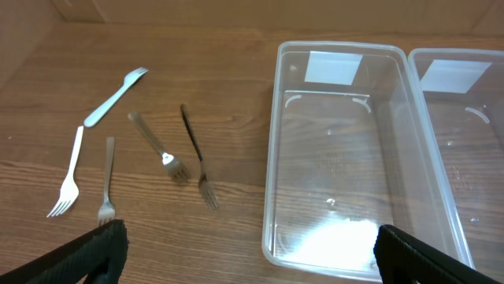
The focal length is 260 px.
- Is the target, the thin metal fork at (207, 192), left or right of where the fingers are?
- left
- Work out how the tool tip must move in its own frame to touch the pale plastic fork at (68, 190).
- left: 275 mm; down: 158 mm; forward: 237 mm
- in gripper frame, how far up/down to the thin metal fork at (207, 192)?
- down: 157 mm
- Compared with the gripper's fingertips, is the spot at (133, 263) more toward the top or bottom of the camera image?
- bottom
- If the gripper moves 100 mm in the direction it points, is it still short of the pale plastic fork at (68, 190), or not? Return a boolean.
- true
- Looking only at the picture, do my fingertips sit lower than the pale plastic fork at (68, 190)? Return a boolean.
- true
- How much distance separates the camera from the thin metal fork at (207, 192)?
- 372 mm
